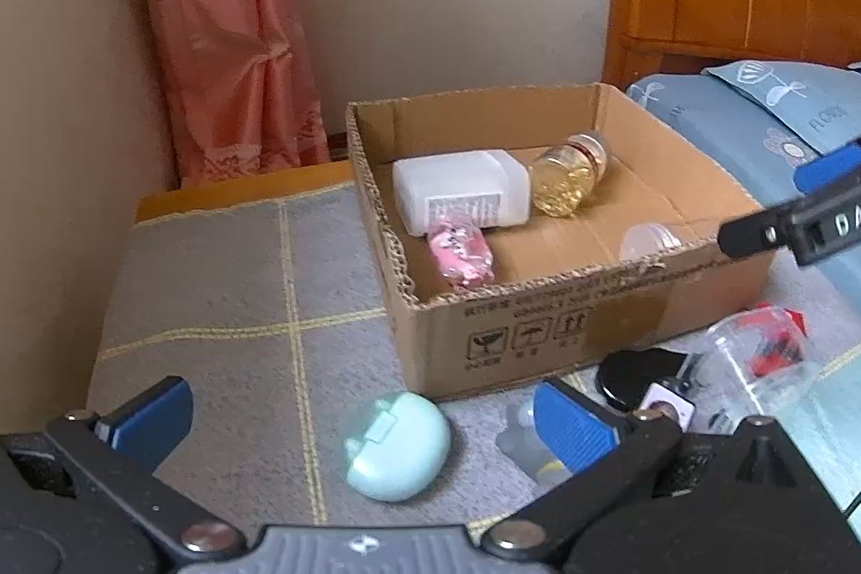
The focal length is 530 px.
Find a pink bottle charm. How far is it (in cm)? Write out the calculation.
Pixel: (458, 243)
Endpoints: (437, 262), (486, 242)
Apparent size = sqrt((486 - 437)^2 + (262 - 242)^2) = 53 px
Actual size: about 3.2 cm
Distance from the camera = focal length * actual size / apparent size = 530 * 3.2 / 53 = 32.0 cm
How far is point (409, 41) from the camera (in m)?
1.062
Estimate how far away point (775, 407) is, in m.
0.240
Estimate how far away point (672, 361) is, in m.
0.265
